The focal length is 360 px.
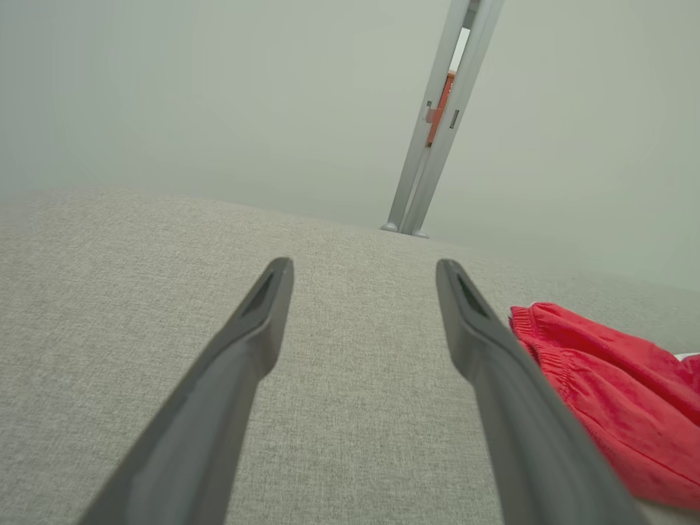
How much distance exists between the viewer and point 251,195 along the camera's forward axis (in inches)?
29.21

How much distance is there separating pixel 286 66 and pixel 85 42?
1.137 ft

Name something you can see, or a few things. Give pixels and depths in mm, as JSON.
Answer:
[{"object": "garment", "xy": [652, 407], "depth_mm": 226}]

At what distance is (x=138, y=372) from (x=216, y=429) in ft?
0.620

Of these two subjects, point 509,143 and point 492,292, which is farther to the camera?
point 509,143

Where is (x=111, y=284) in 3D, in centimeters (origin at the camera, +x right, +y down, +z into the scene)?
(-18.2, 1.6, 27.0)

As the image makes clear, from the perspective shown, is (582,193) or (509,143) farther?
(582,193)

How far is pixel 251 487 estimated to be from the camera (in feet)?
0.589

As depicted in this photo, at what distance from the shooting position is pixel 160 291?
0.275 m

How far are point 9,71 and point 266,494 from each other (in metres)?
0.840

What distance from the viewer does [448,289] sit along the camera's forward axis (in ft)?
0.318

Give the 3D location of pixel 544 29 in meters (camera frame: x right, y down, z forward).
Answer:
(0.339, -0.406, 0.589)

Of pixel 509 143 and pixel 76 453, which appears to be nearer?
pixel 76 453

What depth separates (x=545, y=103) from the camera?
653 mm

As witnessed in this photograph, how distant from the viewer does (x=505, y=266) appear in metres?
0.445

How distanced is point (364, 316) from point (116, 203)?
30.2 centimetres

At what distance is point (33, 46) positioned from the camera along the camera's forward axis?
1.893 ft

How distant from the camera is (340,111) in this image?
0.660m
